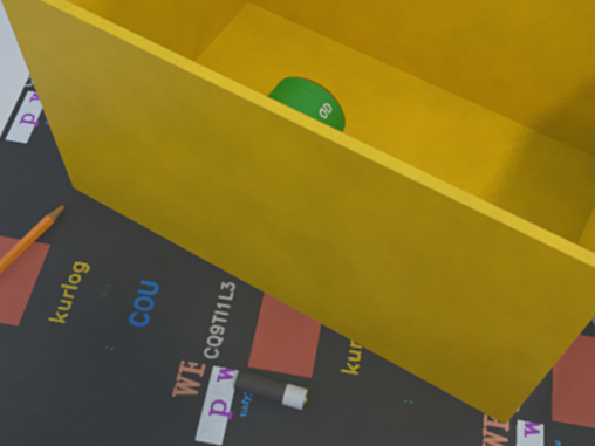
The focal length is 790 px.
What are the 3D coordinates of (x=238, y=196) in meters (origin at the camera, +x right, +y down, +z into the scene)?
(-0.038, -0.017, 0.505)

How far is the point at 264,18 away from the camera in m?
0.748

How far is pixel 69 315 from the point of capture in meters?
0.589

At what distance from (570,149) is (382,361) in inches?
10.16

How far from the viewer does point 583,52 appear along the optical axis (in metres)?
0.596

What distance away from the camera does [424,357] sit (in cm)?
54.1

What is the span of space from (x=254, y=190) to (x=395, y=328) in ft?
0.445

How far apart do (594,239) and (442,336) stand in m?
0.118

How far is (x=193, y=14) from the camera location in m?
0.676

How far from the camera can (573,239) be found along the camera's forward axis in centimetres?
63.0

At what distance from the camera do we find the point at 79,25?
17.67 inches

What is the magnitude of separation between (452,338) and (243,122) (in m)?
0.191

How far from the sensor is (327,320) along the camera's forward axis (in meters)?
0.579

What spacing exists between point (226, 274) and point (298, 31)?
0.261 m

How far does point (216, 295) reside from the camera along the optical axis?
23.62 inches

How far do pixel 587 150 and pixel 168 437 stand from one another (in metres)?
0.414

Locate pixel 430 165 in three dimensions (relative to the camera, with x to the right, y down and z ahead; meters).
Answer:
(0.111, -0.048, 0.664)

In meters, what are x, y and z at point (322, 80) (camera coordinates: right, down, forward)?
(0.023, -0.128, 0.709)
